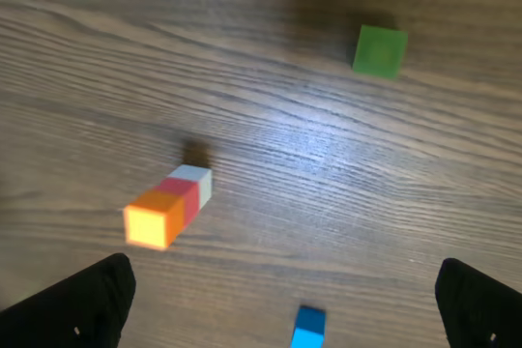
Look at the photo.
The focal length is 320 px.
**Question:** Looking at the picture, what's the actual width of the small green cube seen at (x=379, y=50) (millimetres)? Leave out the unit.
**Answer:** 28

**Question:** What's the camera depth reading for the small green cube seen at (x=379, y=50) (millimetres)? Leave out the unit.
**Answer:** 189

